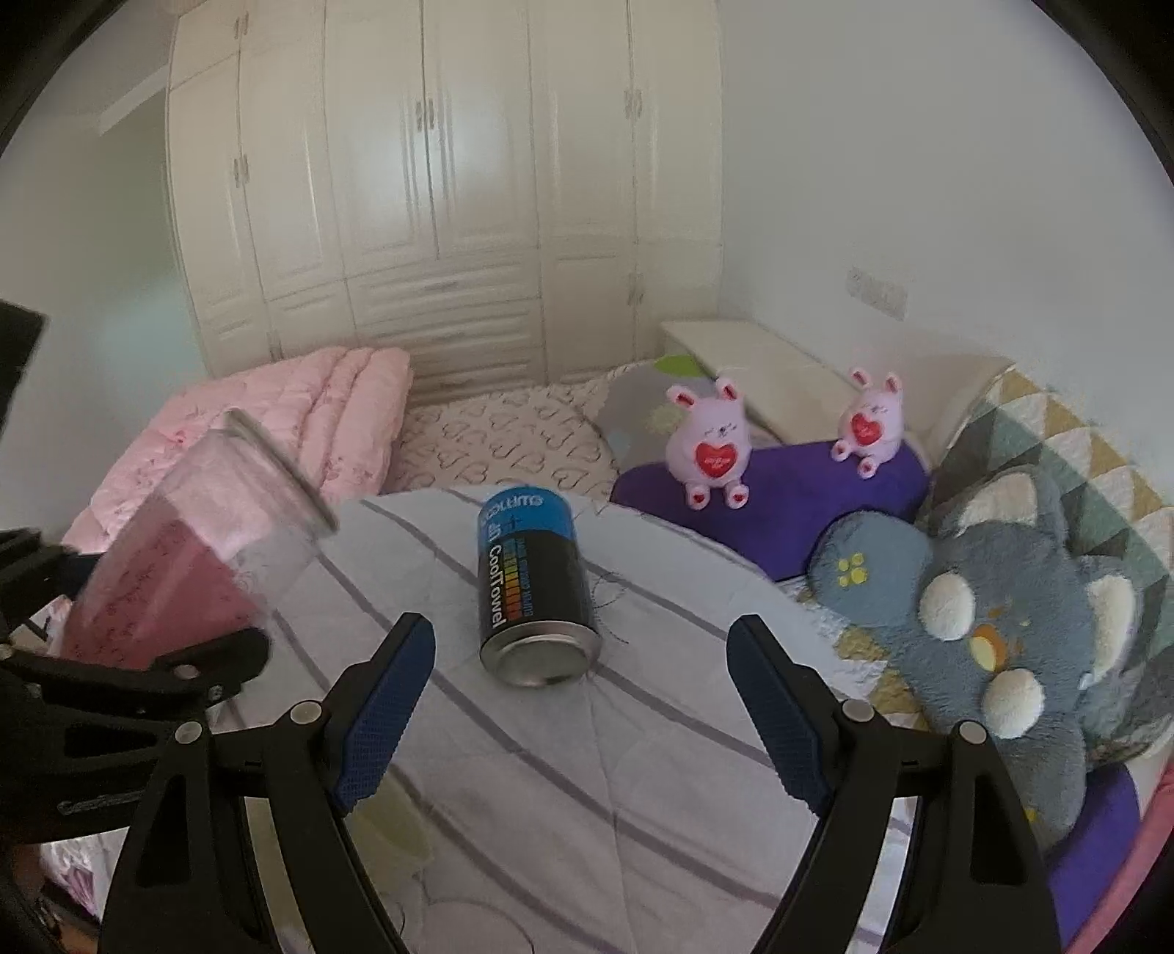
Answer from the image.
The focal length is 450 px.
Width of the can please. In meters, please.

About 0.057 m.

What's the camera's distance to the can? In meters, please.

About 0.209 m.

